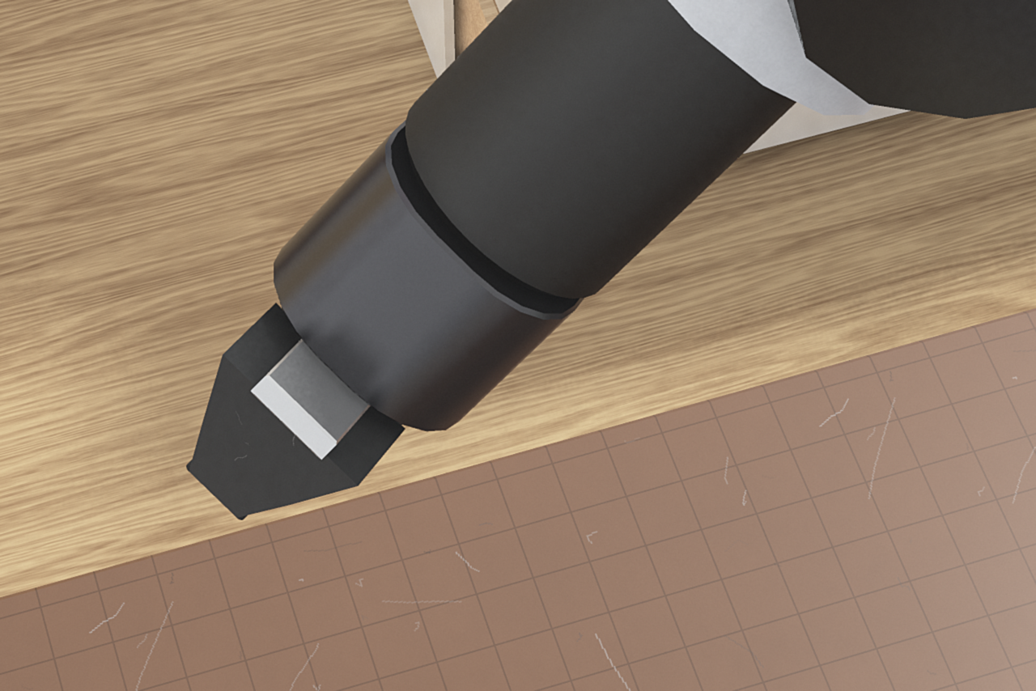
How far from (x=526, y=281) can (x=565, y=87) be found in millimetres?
45

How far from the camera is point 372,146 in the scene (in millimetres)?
1752

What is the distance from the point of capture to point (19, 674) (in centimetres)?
80.5

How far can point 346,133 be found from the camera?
69.15 inches

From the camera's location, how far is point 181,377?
1.66 m

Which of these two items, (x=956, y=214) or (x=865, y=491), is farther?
(x=956, y=214)

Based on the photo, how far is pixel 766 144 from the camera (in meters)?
1.74

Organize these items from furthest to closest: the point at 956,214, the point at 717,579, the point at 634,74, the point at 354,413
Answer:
the point at 956,214 → the point at 717,579 → the point at 354,413 → the point at 634,74

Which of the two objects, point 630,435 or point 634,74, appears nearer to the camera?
point 634,74

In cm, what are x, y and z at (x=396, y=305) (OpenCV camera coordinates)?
(-2.5, -0.8, 60.3)

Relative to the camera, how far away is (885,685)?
0.80 m

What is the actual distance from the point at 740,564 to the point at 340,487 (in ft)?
0.79

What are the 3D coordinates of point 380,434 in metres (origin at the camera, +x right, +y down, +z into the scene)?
(-0.030, 0.019, 0.623)

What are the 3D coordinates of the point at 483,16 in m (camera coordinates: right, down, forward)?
(-0.019, -0.186, 1.634)

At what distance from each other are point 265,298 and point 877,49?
1.17 m

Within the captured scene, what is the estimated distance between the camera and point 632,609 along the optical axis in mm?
816

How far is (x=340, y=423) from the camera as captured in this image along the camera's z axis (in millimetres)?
604

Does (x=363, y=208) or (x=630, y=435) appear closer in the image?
(x=363, y=208)

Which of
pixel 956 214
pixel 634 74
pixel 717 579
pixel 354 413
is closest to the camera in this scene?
pixel 634 74

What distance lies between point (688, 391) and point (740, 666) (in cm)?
85.6

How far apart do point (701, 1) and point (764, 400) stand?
0.32 meters

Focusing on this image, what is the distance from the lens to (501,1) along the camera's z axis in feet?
5.15

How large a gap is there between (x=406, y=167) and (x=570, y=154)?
4.1 centimetres
